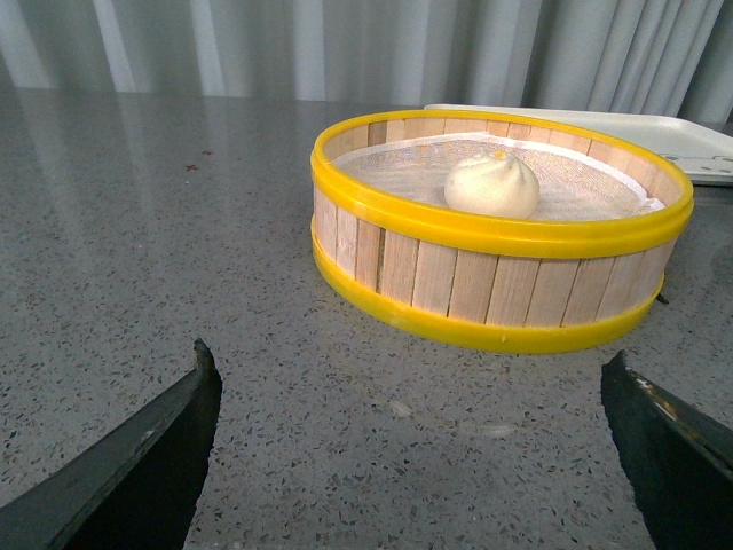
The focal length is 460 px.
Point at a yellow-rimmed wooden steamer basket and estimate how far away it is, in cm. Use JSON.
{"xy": [491, 281], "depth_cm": 19.8}
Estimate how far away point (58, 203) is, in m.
0.348
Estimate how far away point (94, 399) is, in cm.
18.3
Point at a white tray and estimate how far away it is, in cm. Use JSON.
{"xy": [675, 144], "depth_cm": 60.0}
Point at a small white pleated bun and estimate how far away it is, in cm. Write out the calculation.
Location: (491, 187)
Opposite edges: (447, 178), (538, 188)
Size in pixels = sqrt((538 - 447)^2 + (188 - 178)^2) = 92 px
Actual size: about 5.4 cm
Depth = focal length * actual size / size in pixels = 460 * 5.4 / 92 = 27.0 cm
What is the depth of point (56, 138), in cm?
49.4
